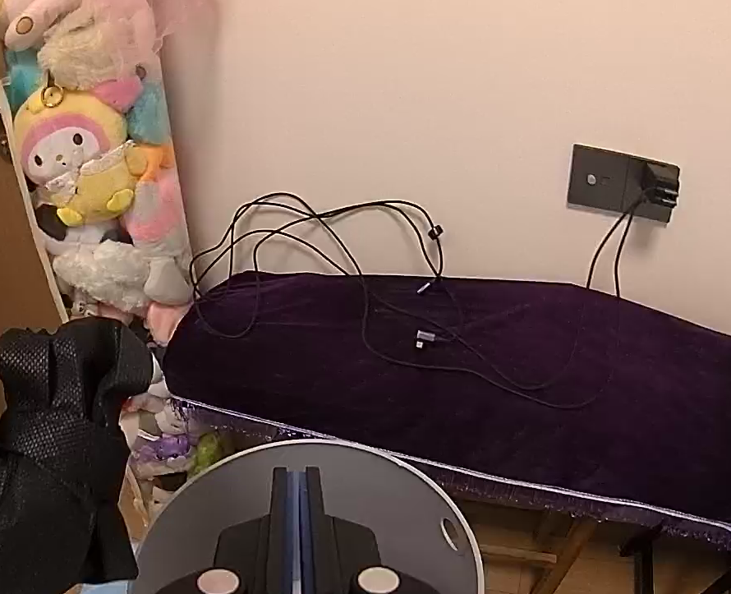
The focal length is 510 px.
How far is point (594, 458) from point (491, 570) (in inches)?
23.29

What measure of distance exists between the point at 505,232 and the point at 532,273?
0.081 m

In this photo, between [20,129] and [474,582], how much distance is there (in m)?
0.713

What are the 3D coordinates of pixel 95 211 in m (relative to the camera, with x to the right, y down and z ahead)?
(-0.363, -0.126, 0.619)

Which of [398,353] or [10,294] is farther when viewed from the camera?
[10,294]

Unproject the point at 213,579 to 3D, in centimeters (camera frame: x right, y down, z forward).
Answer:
(-2.4, 4.7, 7.2)

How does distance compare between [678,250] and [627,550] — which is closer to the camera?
[678,250]

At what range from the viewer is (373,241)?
822mm

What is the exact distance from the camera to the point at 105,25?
519 millimetres

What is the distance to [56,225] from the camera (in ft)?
2.027

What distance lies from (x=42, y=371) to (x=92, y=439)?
1.10 inches

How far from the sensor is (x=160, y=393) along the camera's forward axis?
82.4 centimetres

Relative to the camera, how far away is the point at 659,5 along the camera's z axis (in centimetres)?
52.0

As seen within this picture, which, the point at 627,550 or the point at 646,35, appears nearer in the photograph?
the point at 646,35

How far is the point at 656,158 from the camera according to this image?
0.631 meters

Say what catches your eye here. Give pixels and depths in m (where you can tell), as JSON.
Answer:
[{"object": "round white bin", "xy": [400, 485], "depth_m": 0.346}, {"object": "purple cloth", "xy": [581, 403], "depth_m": 0.576}, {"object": "black mesh bag", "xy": [30, 461]}]

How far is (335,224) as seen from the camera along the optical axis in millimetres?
823

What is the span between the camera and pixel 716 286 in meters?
0.684
